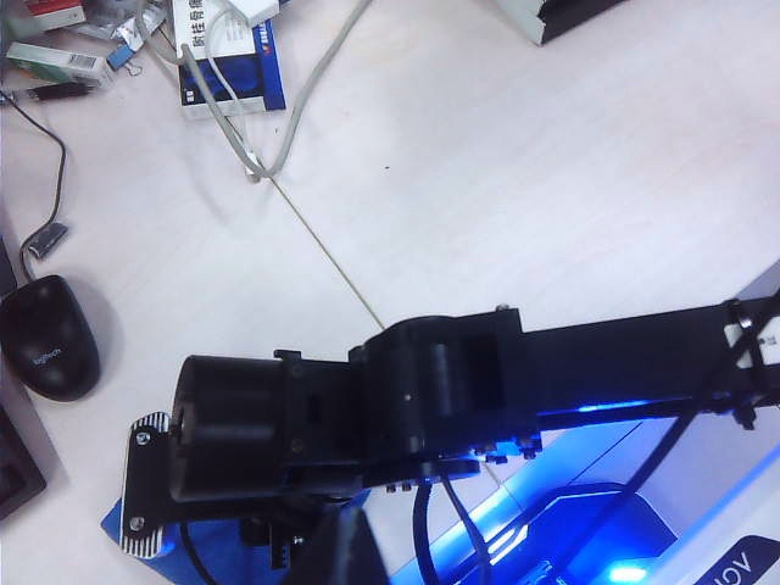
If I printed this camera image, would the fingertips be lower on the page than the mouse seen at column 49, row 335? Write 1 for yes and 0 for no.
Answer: 1
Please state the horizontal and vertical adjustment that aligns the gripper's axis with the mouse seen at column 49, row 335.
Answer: left by 26.8 centimetres, down by 16.0 centimetres
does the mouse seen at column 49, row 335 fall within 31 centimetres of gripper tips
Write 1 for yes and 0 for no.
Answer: 0
